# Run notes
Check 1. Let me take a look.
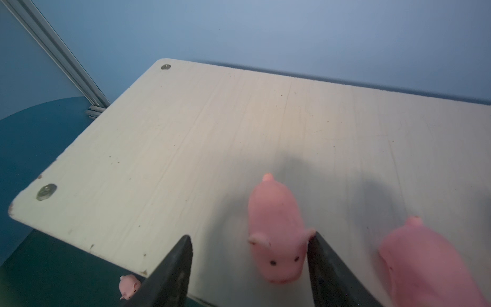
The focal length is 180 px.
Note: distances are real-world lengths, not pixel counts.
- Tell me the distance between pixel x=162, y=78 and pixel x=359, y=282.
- about 23.0 centimeters
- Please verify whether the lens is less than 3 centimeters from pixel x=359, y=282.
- no
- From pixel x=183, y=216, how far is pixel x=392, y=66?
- about 34.2 centimeters
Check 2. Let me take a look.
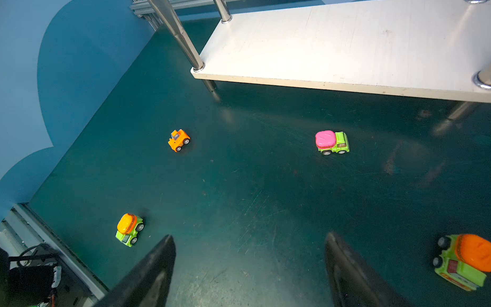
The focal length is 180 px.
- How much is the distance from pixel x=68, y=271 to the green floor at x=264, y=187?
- about 41.5 centimeters
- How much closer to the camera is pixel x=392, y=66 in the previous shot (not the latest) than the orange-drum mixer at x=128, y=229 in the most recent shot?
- 6.7 centimeters
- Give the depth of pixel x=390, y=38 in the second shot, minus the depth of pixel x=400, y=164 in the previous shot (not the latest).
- 14.2 centimeters
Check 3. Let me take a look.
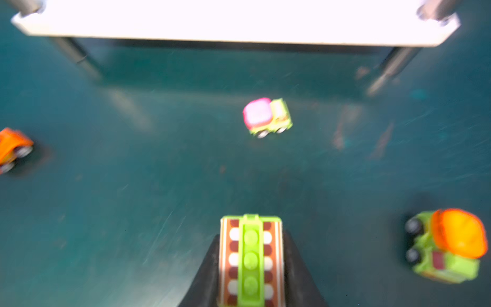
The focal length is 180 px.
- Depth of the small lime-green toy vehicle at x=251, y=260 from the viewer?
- about 7.1 centimeters
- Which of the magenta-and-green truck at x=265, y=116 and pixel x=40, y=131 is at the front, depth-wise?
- the magenta-and-green truck at x=265, y=116
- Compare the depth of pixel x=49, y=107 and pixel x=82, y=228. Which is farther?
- pixel x=49, y=107
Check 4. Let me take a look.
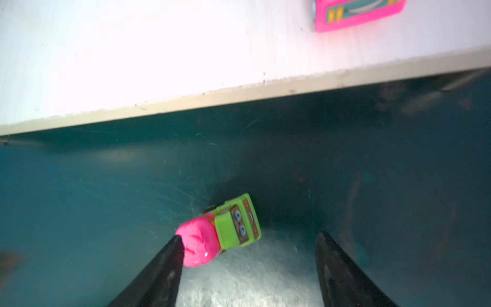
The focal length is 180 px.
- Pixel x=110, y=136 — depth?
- about 18.4 centimeters
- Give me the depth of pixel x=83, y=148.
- about 19.1 centimeters
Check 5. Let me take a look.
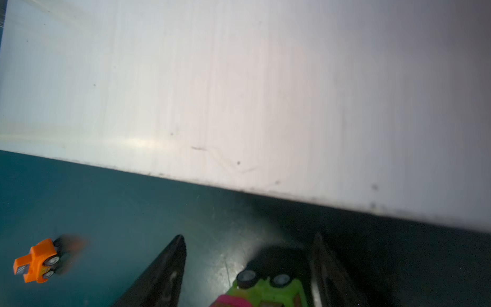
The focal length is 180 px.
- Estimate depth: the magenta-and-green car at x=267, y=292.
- about 9.6 centimeters
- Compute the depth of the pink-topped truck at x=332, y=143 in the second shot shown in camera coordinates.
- about 27.7 centimeters
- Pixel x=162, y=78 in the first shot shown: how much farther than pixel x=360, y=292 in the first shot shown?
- about 13.8 centimeters
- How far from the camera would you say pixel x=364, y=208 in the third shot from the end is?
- about 17.9 centimeters
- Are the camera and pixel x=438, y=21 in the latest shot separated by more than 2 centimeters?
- yes
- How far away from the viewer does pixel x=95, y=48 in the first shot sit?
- about 41.3 centimeters
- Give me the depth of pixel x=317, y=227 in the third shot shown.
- about 17.7 centimeters
